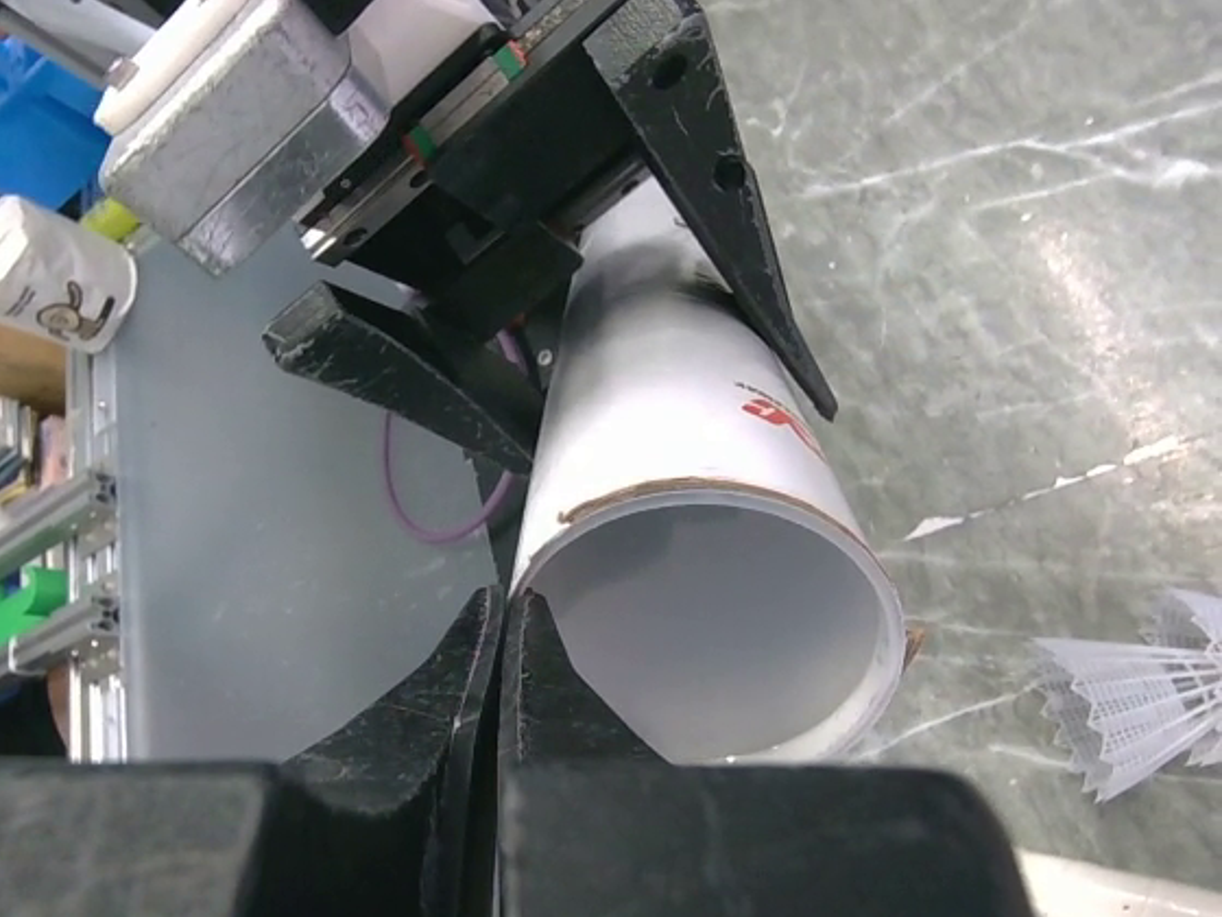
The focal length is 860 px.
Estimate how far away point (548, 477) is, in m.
0.163
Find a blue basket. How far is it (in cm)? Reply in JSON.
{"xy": [16, 134], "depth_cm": 84.9}
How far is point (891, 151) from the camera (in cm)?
44.1
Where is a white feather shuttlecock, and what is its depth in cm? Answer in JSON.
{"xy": [1127, 706], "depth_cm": 33.4}
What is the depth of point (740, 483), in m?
0.133
